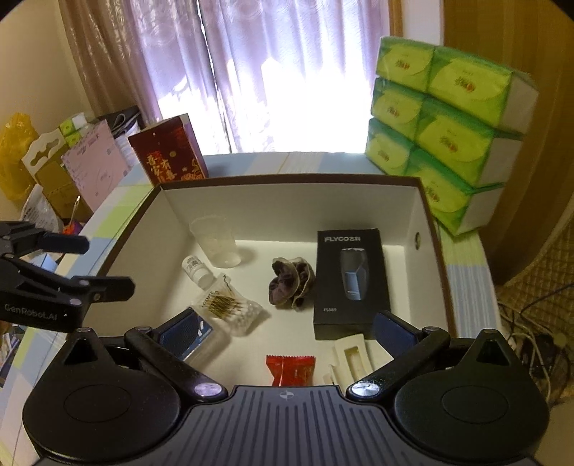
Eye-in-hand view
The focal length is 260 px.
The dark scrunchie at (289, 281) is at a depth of 29.0 centimeters.
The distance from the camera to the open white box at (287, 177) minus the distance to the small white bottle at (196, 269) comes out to -4.7 centimeters.
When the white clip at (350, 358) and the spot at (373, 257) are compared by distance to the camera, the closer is the white clip at (350, 358).
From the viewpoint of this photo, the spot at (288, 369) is 24.0 centimeters away.
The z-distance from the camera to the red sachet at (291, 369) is 24.0 centimeters.
